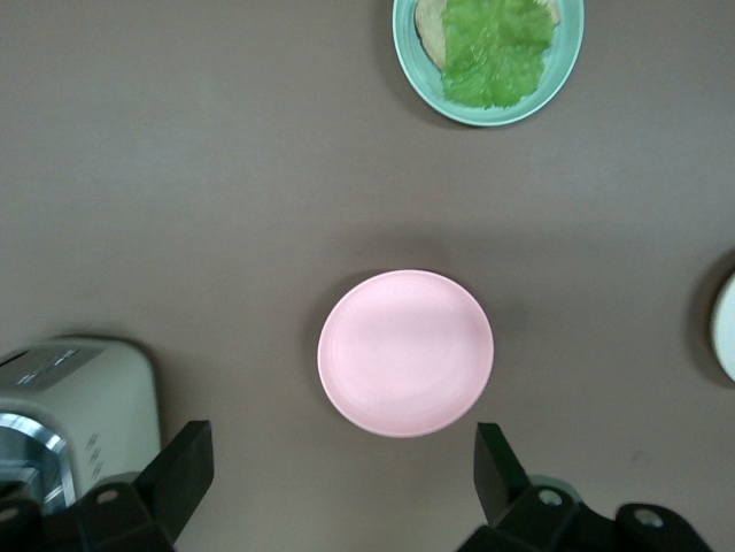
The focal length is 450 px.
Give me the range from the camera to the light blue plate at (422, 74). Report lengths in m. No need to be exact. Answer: 0.46 meters
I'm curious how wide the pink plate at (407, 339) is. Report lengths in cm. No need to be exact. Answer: 20 centimeters
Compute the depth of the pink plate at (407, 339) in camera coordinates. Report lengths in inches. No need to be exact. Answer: 20 inches
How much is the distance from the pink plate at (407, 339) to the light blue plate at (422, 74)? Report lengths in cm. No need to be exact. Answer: 29 centimeters
